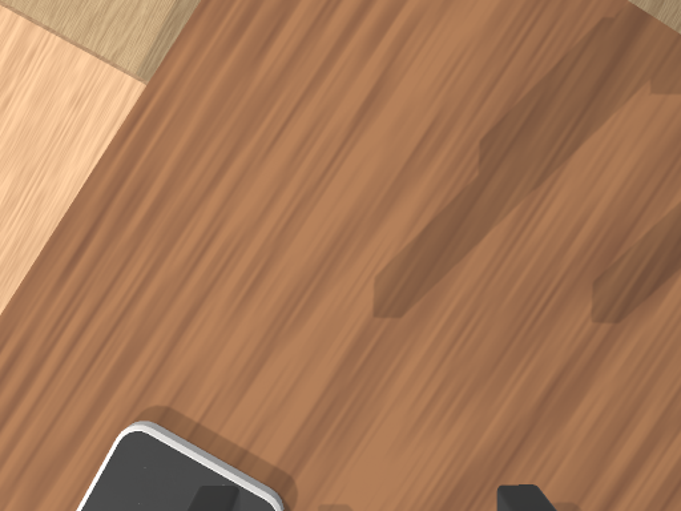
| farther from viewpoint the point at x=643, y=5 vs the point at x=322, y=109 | point at x=643, y=5 |
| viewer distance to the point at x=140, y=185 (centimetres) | 20.8 |
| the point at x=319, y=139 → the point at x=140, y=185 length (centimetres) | 7.9 |
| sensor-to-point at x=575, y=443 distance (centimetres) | 20.7 |
